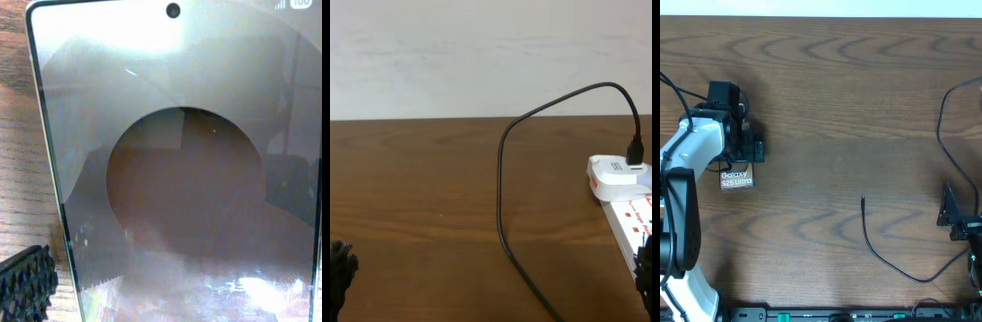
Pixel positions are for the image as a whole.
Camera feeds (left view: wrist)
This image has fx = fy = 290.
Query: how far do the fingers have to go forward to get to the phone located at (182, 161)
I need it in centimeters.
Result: Estimated 1.0 cm.
